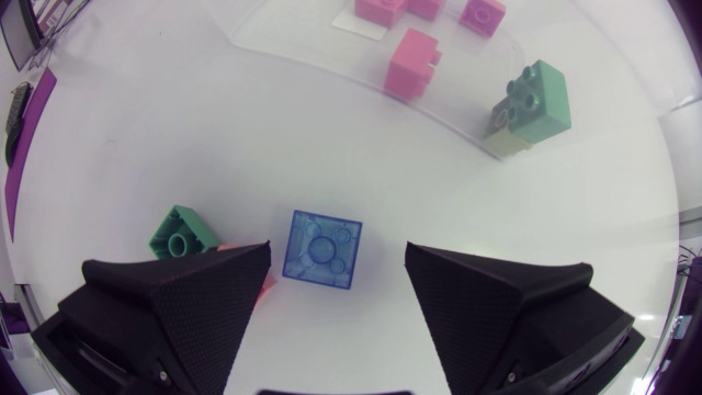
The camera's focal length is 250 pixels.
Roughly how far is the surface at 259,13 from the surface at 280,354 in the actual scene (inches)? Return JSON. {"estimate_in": 9.9}
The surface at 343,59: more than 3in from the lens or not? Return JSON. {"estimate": true}
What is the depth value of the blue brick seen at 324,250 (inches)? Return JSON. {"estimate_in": 4.3}
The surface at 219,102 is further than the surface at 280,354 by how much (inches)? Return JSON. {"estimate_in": 1.3}
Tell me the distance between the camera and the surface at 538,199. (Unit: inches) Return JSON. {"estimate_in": 5.3}
